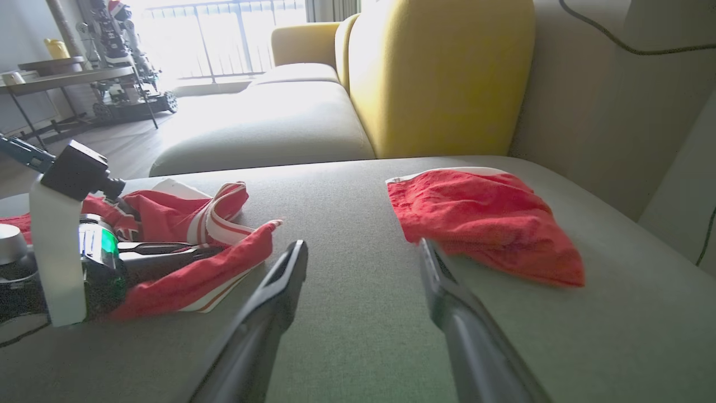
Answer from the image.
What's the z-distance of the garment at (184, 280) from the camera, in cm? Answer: 22.2 centimetres
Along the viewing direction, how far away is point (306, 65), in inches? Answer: 91.1 inches
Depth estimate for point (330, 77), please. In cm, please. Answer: 181.1 centimetres
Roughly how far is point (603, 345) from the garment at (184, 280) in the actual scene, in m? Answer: 0.339 metres
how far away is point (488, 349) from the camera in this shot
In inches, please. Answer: 2.5 inches
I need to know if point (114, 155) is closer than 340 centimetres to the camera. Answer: yes
